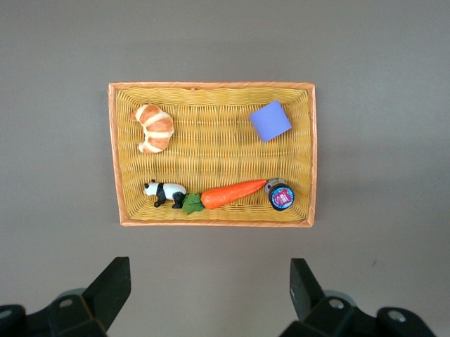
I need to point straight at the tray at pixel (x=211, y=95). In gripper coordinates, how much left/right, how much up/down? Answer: 0.9 inches to the left, 7.1 inches up
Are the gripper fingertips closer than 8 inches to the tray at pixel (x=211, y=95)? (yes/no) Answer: No
